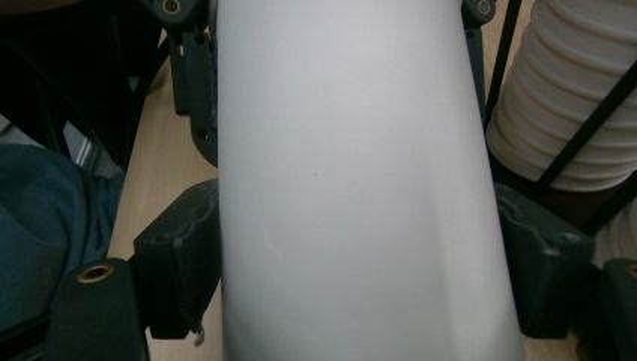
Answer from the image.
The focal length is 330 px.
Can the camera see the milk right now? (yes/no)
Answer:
No.
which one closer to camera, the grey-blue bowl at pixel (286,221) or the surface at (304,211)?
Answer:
No grey-blue bowl in this image.
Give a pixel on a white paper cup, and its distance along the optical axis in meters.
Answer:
(359,187), 0.063 m
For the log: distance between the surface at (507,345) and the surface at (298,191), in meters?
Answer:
0.051
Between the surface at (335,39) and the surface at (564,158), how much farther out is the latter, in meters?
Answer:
0.106
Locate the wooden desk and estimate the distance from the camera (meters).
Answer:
(163,181), 0.270 m
